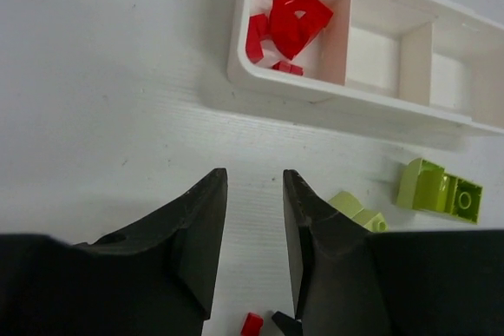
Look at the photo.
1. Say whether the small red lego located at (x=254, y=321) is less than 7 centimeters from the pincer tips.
no
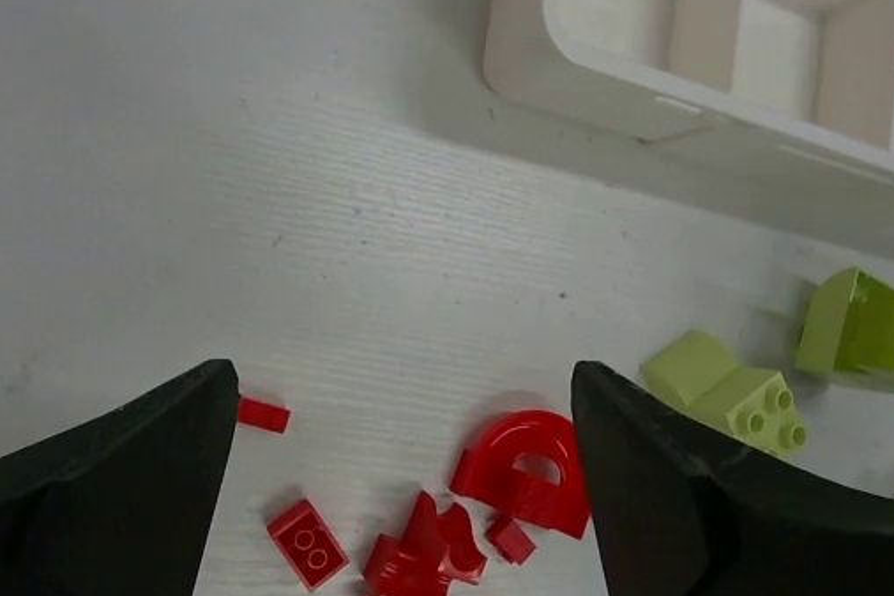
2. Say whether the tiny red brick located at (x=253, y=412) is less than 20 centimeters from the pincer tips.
yes
